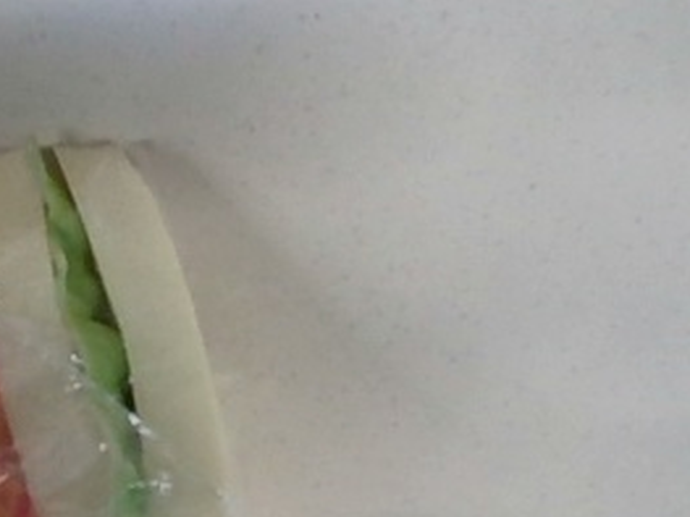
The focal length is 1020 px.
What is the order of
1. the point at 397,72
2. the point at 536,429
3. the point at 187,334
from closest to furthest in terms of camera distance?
1. the point at 187,334
2. the point at 397,72
3. the point at 536,429

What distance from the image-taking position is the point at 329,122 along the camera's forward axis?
17.1cm

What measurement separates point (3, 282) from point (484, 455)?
0.313 ft

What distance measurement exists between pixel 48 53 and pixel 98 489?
7.2 cm

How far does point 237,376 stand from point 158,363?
0.04m

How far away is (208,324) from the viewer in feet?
0.58

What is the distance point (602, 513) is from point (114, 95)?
0.394ft

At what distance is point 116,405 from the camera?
13.8 cm

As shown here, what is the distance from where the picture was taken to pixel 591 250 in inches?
7.21

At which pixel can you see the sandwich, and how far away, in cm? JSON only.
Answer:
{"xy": [56, 489], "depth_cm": 13.2}

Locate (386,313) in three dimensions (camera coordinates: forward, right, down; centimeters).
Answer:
(18.2, 0.7, 1.0)

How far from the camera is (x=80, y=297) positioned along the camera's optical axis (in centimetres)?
14.8

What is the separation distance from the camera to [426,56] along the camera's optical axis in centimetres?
17.0

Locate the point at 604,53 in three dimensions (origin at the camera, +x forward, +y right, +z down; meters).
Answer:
(0.174, 0.042, -0.033)

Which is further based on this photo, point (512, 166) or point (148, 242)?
point (512, 166)

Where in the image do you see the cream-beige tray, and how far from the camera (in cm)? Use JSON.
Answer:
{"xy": [578, 224], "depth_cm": 18.1}

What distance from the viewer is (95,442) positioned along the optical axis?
0.14 meters

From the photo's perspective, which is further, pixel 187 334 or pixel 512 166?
pixel 512 166

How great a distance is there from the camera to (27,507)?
131mm
